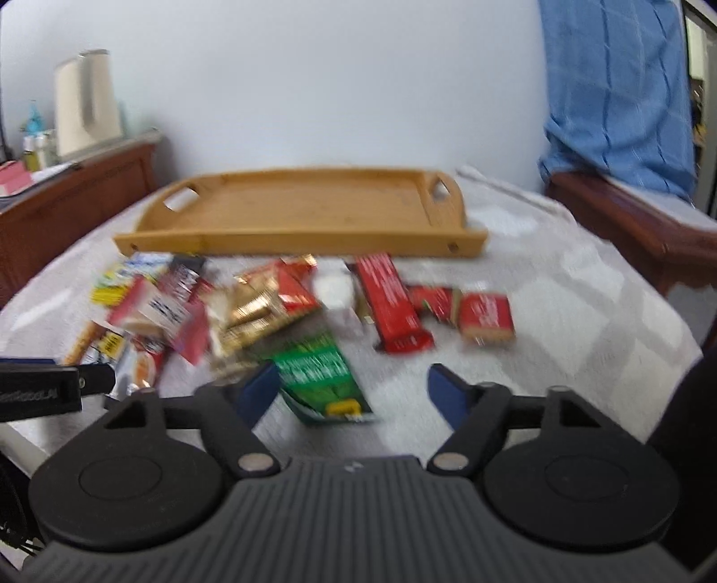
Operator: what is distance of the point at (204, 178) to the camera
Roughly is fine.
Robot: About 46 centimetres.
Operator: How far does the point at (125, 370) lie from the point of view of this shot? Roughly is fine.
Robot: About 18 centimetres from the camera.
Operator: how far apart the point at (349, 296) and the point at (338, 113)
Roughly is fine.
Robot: Best guess: 60 centimetres.
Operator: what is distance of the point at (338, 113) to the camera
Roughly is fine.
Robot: Maybe 68 centimetres.
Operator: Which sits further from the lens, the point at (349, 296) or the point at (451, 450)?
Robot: The point at (349, 296) is further.
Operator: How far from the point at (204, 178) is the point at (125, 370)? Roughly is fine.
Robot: The distance is about 36 centimetres.
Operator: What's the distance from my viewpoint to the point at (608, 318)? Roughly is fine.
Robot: About 22 centimetres.
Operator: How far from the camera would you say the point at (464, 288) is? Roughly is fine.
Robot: Roughly 25 centimetres from the viewpoint.
